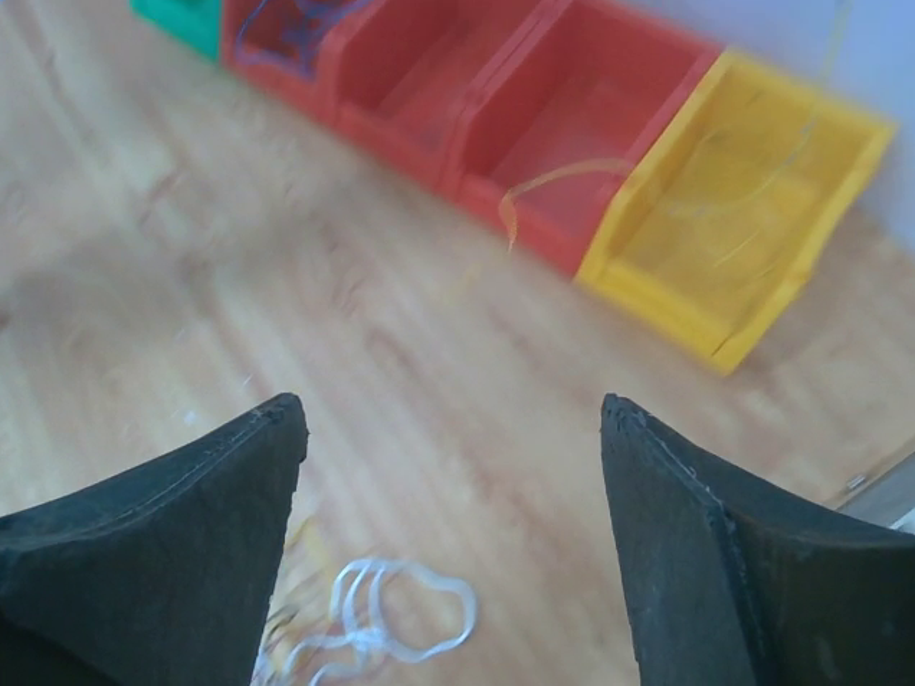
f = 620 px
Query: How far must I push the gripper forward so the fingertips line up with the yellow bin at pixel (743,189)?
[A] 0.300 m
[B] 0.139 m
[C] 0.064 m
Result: A
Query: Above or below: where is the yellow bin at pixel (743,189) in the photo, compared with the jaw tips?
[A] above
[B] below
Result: A
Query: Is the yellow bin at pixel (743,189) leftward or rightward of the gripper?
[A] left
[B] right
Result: B
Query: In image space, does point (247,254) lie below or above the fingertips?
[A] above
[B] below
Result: A
